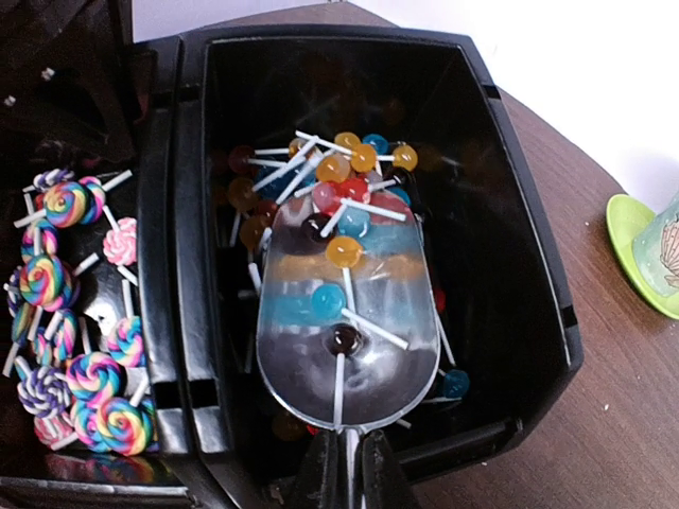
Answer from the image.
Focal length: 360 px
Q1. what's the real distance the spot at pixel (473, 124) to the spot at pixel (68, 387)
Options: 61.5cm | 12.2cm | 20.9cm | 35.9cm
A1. 20.9cm

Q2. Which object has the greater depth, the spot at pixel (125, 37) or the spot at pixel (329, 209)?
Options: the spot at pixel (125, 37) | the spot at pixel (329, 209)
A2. the spot at pixel (329, 209)

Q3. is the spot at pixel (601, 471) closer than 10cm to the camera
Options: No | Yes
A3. No

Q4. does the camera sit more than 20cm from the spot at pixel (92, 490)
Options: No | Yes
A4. No

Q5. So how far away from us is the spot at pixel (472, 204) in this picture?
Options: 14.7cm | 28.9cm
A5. 14.7cm

